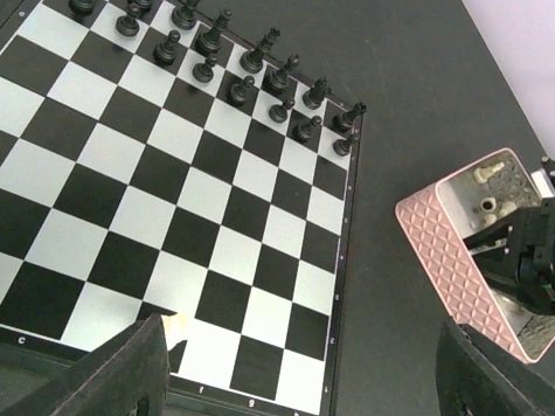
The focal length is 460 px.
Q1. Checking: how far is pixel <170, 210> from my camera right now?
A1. 0.289 metres.

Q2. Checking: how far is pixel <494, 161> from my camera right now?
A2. 0.496 metres.

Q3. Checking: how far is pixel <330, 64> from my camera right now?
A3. 0.455 metres.

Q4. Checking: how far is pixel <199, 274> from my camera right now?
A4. 0.284 metres.

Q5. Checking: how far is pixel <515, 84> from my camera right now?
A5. 0.711 metres.

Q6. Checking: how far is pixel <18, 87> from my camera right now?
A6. 0.269 metres.

